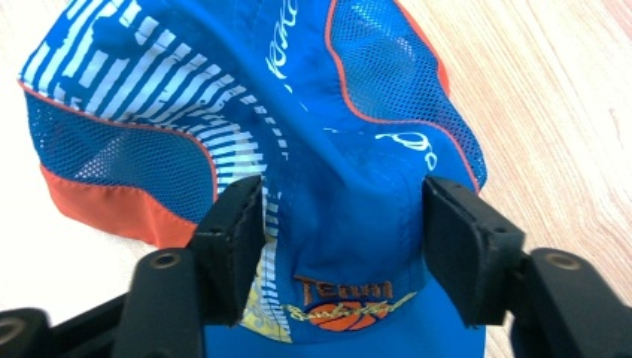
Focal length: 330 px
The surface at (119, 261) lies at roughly 17 centimetres from the camera.
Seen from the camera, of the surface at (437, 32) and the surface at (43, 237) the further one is the surface at (437, 32).
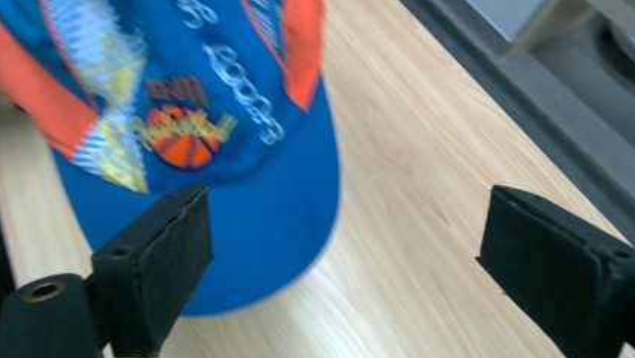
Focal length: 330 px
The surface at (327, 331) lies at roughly 32 centimetres from the camera.
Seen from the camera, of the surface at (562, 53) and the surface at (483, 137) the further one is the surface at (562, 53).
